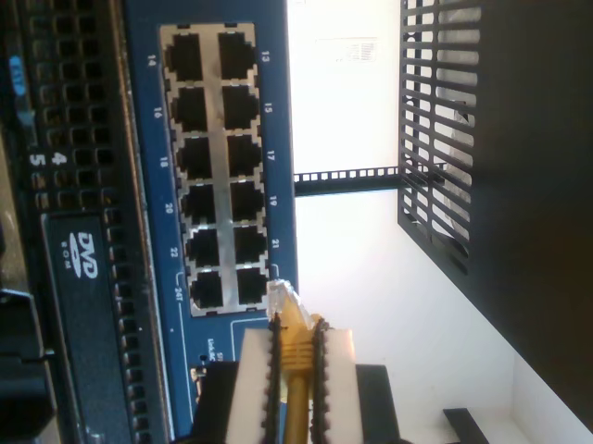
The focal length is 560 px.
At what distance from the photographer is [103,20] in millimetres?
143

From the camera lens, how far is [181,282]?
17.5cm

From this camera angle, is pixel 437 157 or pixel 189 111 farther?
pixel 437 157

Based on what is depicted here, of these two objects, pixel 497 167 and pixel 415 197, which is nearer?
pixel 497 167

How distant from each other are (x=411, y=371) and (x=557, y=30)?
2.642 metres

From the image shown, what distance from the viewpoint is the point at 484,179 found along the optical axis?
39.7cm

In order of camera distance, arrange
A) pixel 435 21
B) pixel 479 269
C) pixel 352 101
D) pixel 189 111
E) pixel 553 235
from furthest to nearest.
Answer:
pixel 352 101, pixel 435 21, pixel 479 269, pixel 553 235, pixel 189 111

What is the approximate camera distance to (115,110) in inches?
5.87

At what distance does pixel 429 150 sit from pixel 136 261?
1.275 feet

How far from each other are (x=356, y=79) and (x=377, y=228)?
4.480 feet

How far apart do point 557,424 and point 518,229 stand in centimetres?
271.8

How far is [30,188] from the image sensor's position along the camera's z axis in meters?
0.151

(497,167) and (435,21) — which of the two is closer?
(497,167)

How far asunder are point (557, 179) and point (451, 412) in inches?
116.22

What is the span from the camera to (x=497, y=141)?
37.3cm

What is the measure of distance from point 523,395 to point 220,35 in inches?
126.53

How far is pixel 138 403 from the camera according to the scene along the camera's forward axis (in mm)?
175

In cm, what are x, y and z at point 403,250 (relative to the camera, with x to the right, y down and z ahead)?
(40.8, 12.3, 229.9)

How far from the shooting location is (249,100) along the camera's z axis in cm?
16.2

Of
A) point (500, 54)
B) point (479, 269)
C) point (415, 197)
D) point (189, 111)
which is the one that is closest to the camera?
point (189, 111)

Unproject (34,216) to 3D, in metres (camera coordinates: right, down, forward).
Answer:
(-0.073, -0.001, 0.154)

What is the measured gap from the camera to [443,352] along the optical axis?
8.917ft

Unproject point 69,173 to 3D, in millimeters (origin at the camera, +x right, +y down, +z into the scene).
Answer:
(-62, -12, 151)
